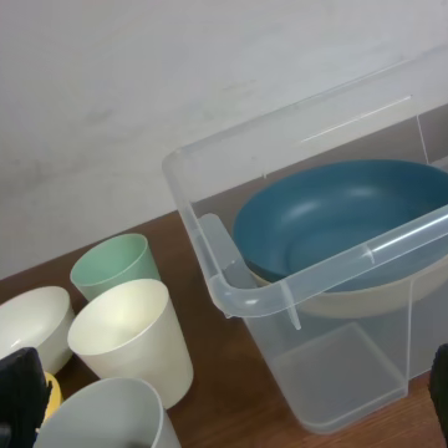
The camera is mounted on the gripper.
Question: Could you tell me how far to the left or right the blue bowl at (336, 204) is from the fingers? In m, please. Answer in JSON. Use signs: + is right.
Answer: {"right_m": 0.099}

Question: By how much should the gripper move forward to bring its tips level with the blue bowl? In m, please. Answer in JSON.
Answer: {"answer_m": 0.324}

Question: Please say if the green cup is on the left or right of the tool. Answer in JSON.
Answer: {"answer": "left"}

Question: how far is the green cup in front of gripper along the direction its pointing
In m, please. Answer in JSON.
Answer: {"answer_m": 0.278}

